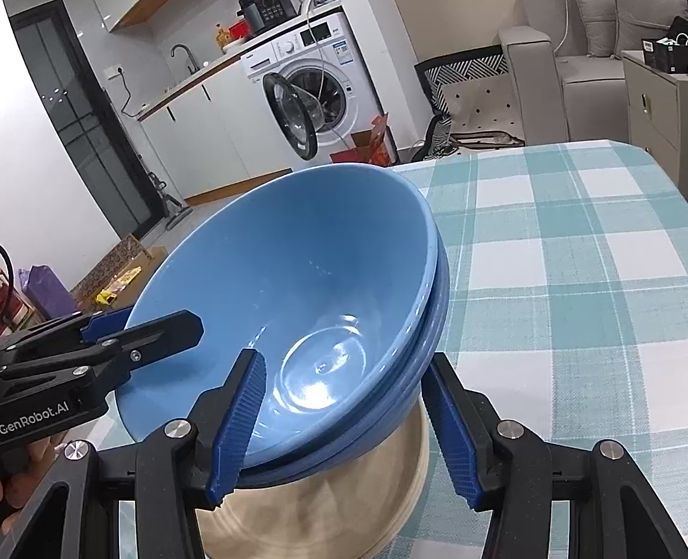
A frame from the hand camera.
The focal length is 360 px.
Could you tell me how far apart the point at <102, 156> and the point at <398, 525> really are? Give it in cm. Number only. 276.3
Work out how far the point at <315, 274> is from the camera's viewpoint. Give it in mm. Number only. 218
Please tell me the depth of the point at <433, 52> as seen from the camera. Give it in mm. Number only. 1747
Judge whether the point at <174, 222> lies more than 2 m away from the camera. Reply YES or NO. YES
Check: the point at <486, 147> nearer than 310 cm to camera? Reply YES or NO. YES
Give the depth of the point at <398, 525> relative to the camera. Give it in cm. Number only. 15.6
